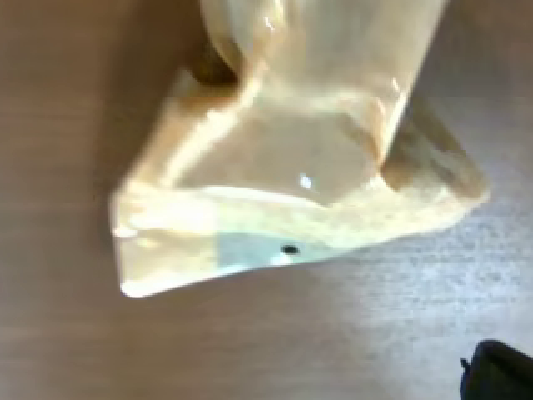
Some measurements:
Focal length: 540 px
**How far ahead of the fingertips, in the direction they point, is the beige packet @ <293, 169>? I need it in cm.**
Roughly 10 cm.

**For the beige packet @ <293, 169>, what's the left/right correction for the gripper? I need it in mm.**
I'd say 32 mm right.

